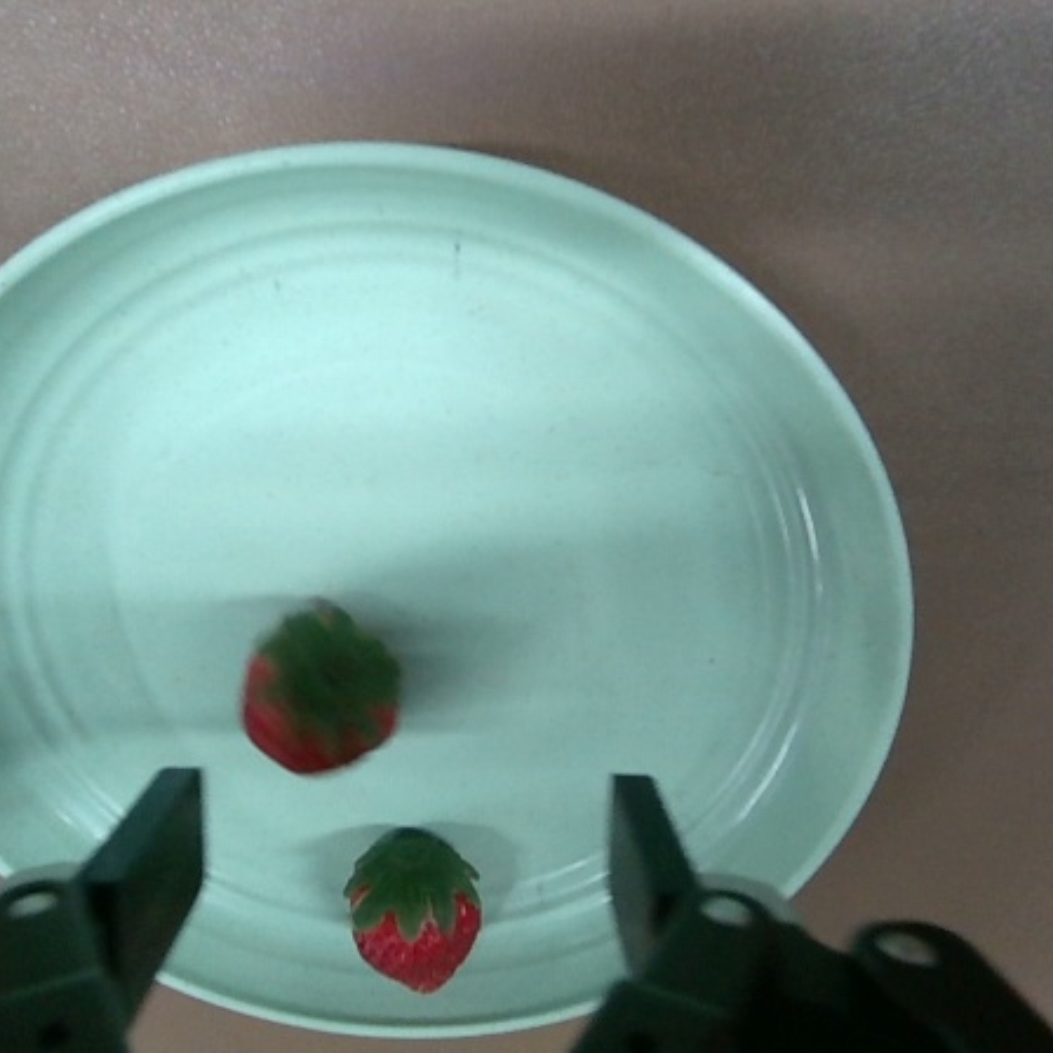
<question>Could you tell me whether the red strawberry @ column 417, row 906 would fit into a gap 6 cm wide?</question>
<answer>Yep.</answer>
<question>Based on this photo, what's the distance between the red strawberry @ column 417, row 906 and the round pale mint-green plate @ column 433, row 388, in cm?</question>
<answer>11.4 cm.</answer>
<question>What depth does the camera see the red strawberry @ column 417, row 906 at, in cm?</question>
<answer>20.1 cm.</answer>
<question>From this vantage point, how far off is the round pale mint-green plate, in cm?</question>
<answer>17.5 cm.</answer>
